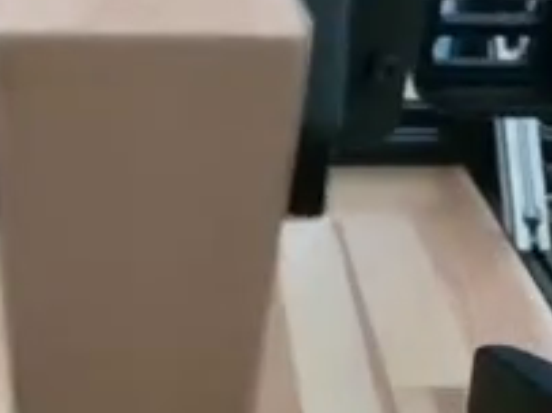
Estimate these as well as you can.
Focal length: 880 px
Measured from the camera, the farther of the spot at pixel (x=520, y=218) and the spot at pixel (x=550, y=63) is the spot at pixel (x=520, y=218).
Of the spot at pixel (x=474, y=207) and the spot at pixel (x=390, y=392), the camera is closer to the spot at pixel (x=390, y=392).
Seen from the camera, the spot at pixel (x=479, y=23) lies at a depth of 18.4 cm.
